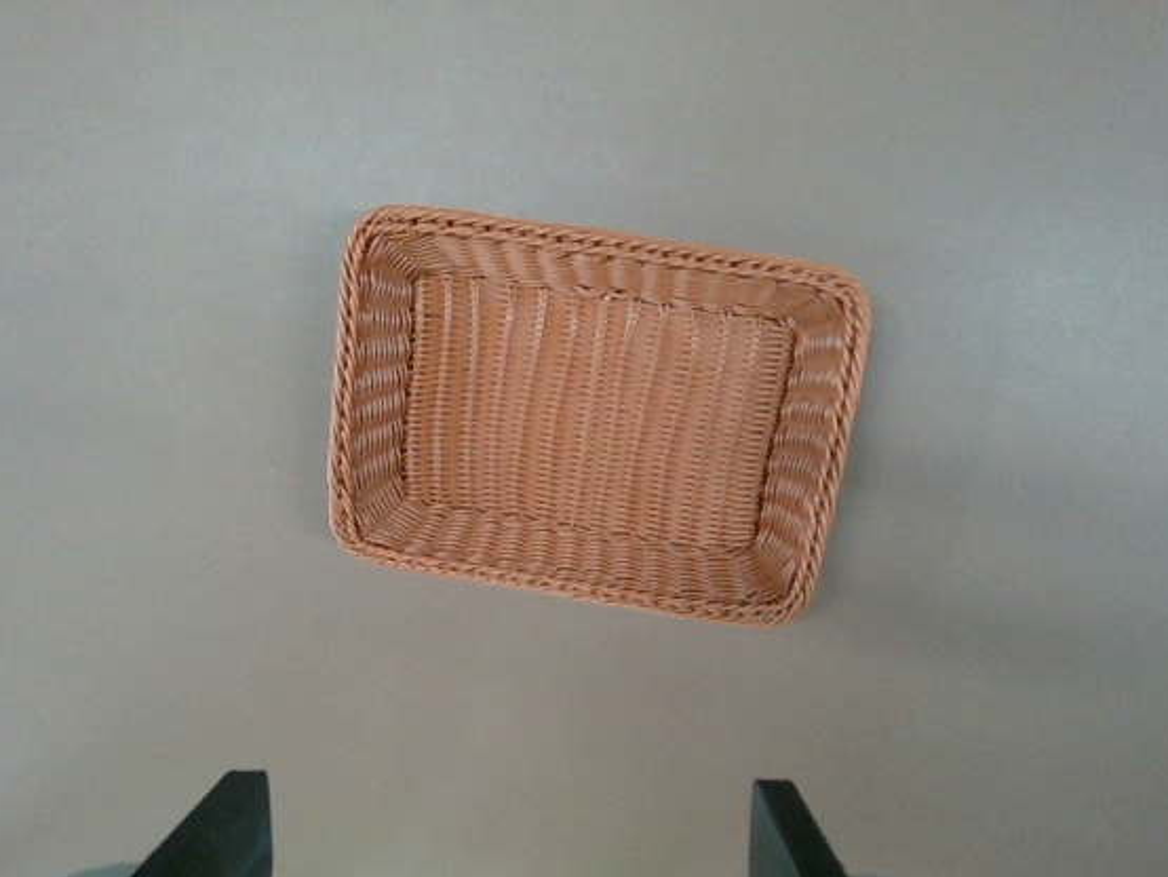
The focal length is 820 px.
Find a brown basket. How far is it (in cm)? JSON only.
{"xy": [601, 416], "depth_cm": 60.3}
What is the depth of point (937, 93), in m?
0.534
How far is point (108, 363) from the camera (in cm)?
63.1
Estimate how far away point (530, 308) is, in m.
0.589
